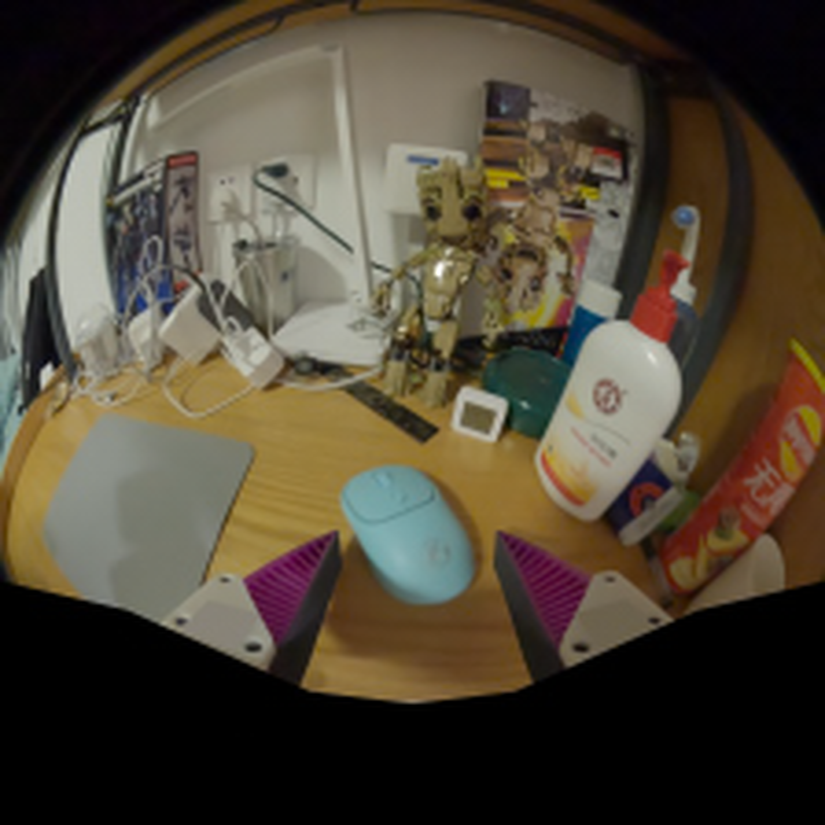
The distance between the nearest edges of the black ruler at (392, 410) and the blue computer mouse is 62 mm.
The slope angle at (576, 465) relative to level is 89 degrees.
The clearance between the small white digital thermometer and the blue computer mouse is 80 mm.
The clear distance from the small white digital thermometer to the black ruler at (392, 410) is 13 mm.
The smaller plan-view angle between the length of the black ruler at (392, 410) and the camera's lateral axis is 42 degrees.
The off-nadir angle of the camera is 50 degrees.
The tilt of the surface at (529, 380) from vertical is 89 degrees.
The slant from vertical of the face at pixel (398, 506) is 82 degrees.
